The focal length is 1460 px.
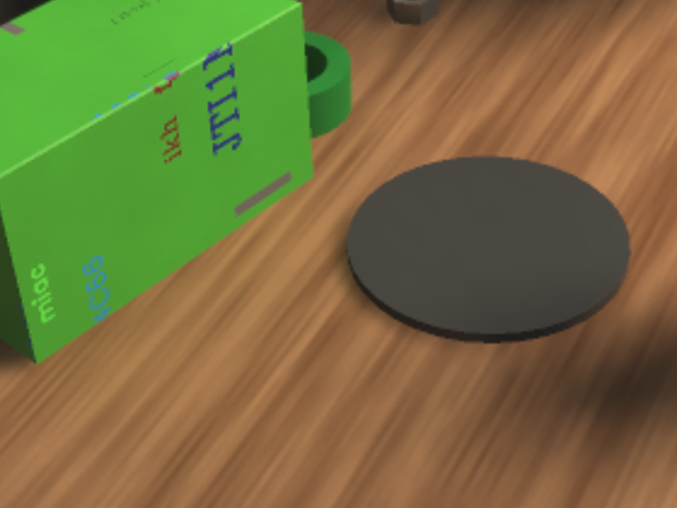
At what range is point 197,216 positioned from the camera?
48.5cm

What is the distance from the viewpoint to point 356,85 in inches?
22.52

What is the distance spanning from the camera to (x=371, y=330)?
46.2 centimetres

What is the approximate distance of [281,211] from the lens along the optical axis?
0.512 m

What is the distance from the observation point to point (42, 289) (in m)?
0.443

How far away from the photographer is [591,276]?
47.1 cm

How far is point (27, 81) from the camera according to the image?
44.9 centimetres
